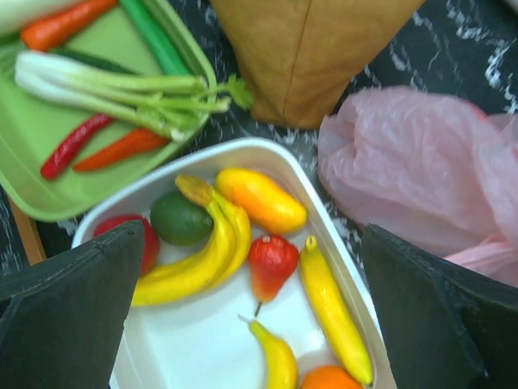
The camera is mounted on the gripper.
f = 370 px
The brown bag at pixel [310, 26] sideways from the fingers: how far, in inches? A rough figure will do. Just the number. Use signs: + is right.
+2
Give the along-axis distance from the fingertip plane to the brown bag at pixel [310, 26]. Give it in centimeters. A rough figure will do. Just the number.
25
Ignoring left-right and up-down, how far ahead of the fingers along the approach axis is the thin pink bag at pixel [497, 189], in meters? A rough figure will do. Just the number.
0.08
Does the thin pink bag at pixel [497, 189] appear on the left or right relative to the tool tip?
right
